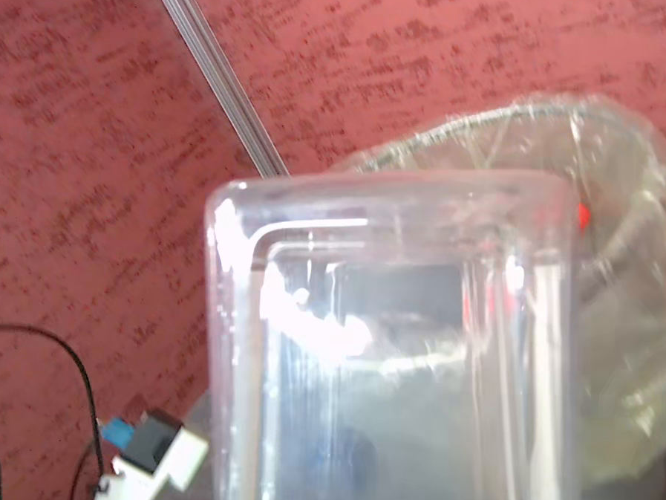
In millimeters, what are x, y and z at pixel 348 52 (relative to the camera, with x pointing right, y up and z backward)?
(27, 255, -699)

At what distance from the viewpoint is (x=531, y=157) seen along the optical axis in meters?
0.39

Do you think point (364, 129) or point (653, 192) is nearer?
point (653, 192)

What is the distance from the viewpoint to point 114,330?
30.72 inches

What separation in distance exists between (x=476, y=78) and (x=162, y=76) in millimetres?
495

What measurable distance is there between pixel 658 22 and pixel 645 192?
12.35 inches

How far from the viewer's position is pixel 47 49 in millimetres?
715

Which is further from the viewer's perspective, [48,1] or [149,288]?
[149,288]

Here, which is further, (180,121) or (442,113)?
(180,121)

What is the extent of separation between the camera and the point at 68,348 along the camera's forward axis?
0.72m

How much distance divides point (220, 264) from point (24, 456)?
0.77m

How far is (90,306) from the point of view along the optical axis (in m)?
0.76

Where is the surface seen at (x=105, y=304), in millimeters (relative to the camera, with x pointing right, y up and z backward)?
(-323, -76, -772)

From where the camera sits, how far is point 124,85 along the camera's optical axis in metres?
0.79

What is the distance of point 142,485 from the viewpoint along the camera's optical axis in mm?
320

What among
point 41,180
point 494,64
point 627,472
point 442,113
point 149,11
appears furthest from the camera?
point 149,11

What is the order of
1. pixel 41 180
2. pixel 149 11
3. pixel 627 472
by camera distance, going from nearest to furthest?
1. pixel 627 472
2. pixel 41 180
3. pixel 149 11

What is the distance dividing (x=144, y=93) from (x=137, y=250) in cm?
22.2

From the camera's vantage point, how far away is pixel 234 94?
2.909ft

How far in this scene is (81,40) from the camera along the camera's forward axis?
0.74 meters

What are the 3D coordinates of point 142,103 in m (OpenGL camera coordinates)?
(-0.281, 0.206, -0.803)

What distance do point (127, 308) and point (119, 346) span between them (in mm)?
53

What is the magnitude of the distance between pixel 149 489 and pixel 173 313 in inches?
21.45
